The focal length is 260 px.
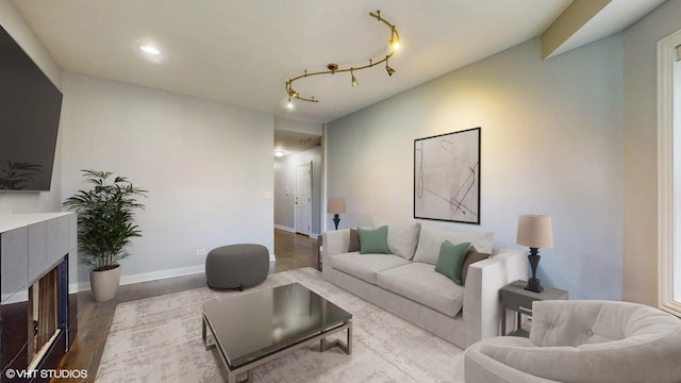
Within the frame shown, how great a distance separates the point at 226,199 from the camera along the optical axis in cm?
444

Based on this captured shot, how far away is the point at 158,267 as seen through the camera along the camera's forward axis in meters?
3.85

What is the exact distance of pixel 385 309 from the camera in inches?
110

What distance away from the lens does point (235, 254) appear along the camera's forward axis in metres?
3.32

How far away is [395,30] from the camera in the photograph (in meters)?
2.38

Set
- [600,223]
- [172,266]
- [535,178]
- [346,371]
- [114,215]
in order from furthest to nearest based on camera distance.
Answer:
[172,266]
[114,215]
[535,178]
[600,223]
[346,371]

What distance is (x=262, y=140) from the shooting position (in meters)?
4.80

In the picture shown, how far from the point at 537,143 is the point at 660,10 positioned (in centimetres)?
113

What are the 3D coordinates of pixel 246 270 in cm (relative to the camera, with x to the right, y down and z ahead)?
(-122, 102, 333)

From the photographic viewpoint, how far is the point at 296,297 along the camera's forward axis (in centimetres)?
237

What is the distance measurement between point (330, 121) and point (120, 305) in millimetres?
4531

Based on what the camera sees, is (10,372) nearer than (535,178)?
Yes

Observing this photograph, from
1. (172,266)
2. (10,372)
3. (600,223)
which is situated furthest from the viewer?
(172,266)

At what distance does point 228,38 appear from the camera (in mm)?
2549

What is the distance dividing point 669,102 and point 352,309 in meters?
3.05

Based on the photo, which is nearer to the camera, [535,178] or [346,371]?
[346,371]

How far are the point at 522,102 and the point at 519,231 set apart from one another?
4.65 feet

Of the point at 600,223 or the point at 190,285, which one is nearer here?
the point at 600,223

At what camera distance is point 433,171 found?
3.51 m

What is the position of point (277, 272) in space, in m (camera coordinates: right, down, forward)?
(-1.00, 1.28, 4.07)

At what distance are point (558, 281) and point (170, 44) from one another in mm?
4457

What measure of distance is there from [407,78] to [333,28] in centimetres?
144

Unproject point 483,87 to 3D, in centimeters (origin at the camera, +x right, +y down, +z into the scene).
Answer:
(165, -120, 298)
